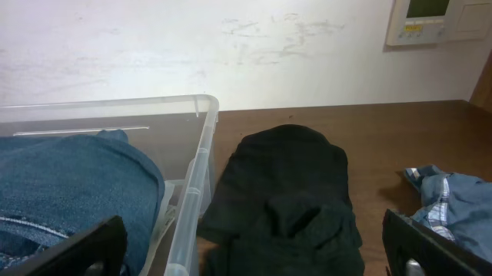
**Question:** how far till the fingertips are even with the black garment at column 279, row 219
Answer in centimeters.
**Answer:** 12.4 cm from the fingertips.

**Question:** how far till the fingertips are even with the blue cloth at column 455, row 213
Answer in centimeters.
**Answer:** 14.5 cm from the fingertips.

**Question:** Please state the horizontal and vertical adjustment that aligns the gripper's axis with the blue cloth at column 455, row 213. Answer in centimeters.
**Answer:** You'd move 23.5 cm right and 12.1 cm down.

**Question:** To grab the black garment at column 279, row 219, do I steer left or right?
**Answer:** Right!

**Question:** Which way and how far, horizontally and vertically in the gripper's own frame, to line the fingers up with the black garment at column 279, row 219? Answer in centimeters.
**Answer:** Go 3.5 cm right and 11.0 cm down.

